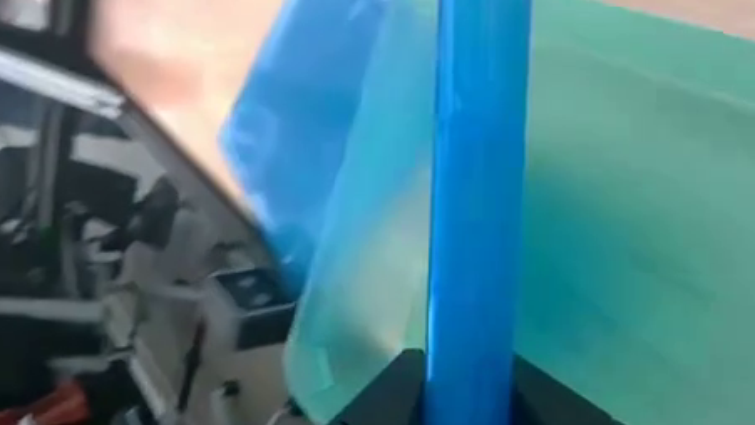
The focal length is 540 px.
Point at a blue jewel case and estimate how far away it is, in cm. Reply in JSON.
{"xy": [469, 246], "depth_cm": 8.0}
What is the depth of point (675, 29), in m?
0.19
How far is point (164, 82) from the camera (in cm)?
44.9
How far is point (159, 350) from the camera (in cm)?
229.6
